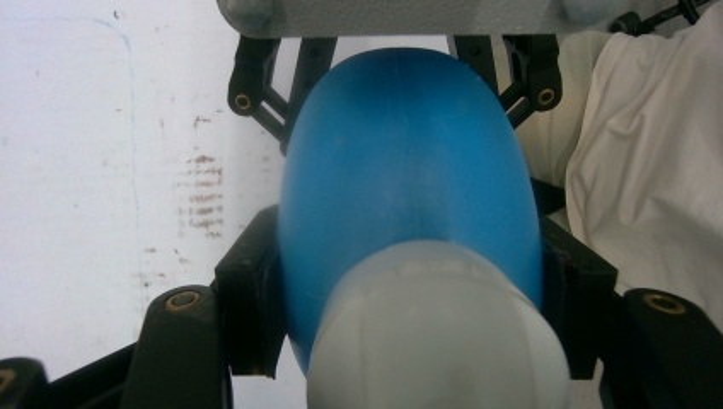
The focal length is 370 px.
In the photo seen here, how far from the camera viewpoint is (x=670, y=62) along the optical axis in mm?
391

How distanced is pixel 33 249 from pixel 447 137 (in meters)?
0.42

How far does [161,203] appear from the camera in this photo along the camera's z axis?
332 millimetres

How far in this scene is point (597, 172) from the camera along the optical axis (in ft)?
1.37

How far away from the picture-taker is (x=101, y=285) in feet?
1.11

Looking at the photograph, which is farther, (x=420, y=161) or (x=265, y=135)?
(x=265, y=135)

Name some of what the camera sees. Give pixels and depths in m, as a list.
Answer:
- white cap [435,333]: 0.051 m
- pale cloth [648,171]: 0.369 m

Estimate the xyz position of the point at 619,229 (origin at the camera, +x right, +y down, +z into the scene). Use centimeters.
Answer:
(27.6, 2.6, 39.3)

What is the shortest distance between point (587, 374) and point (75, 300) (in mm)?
411

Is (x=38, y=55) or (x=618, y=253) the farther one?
(x=618, y=253)

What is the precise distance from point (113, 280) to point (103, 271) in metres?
0.01

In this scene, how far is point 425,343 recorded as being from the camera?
0.05 meters

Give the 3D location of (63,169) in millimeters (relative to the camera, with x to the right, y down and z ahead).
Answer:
(-268, -32, 330)

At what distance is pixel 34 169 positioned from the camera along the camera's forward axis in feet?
1.08

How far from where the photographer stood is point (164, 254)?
336 millimetres

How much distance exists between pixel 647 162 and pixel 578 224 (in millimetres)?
104

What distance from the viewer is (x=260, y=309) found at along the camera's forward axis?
7.4 centimetres

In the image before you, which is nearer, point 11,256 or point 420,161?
point 420,161
